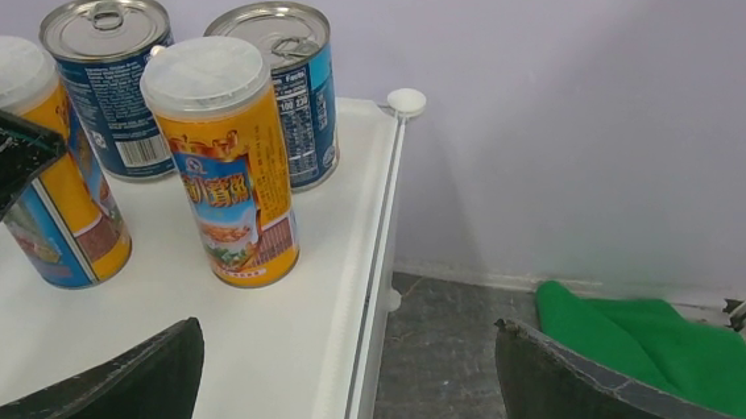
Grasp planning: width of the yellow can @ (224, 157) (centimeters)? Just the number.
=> 5.9
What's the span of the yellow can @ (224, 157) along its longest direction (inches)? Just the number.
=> 6.0
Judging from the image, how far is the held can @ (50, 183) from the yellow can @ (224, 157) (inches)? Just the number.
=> 4.1
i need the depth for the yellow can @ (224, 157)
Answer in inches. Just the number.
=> 10.5
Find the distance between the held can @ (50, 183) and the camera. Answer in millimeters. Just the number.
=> 286
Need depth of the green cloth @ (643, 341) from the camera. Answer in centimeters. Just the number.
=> 62.9
